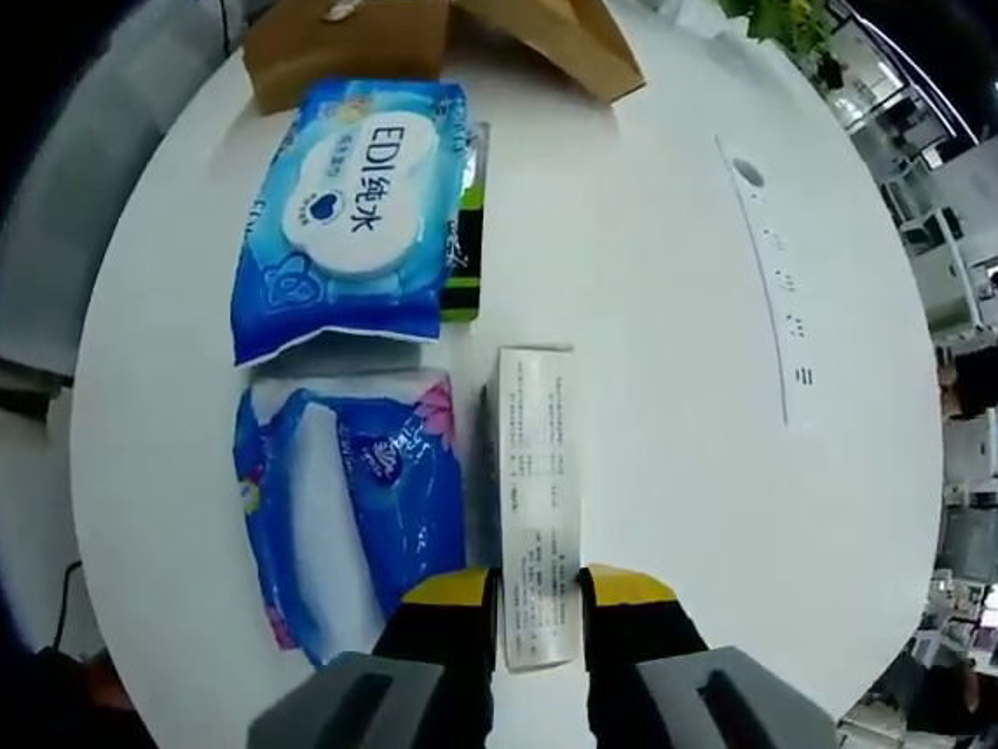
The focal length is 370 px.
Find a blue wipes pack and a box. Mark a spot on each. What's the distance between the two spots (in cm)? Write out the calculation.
Blue wipes pack: pixel (346, 461), depth ~ 11.0 cm
Box: pixel (531, 391), depth ~ 12.1 cm
Difference in the image plane ~ 6.6 cm
Depth difference = 12.1 - 11.0 = 1.1 cm
Straight-line distance = sqrt(difference in the image plane**2 + depth difference**2) = sqrt(6.6**2 + 1.1**2) = 6.7 cm
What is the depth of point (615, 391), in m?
0.197
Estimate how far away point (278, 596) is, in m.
0.093
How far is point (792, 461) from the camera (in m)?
0.228
